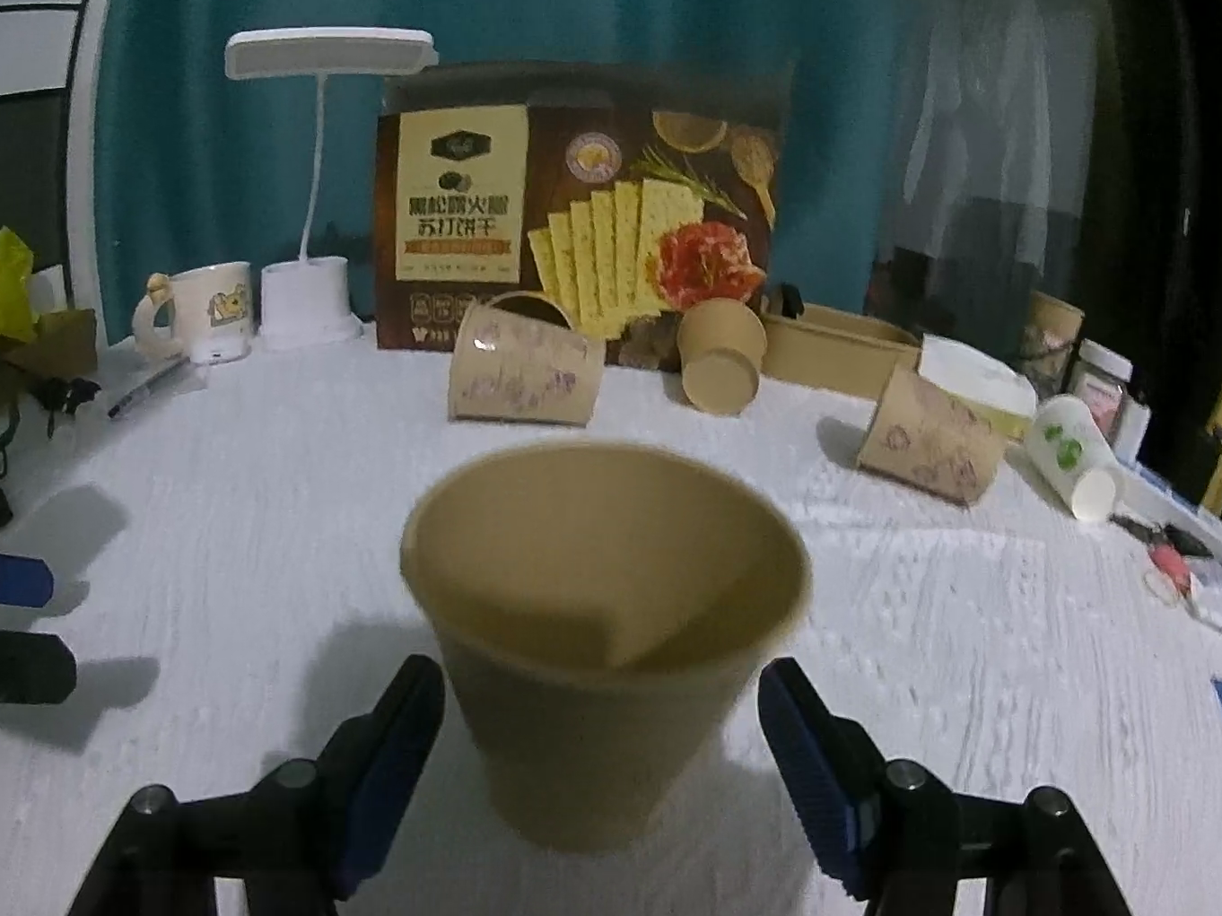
Q1. With a horizontal ruler's zero at the left edge of the photo, which has the smaller reading, the brown paper cup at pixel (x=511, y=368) or the mug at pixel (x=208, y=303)?
A1. The mug

Q2. Is pulling the brown paper cup to the right in the photo a way to move it away from the mug?
A2. Yes

